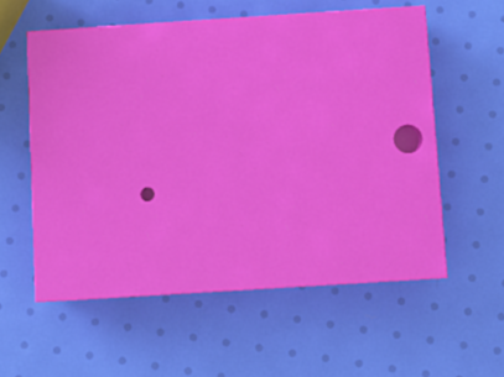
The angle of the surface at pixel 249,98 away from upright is 90 deg.
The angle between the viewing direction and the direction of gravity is 3 deg.
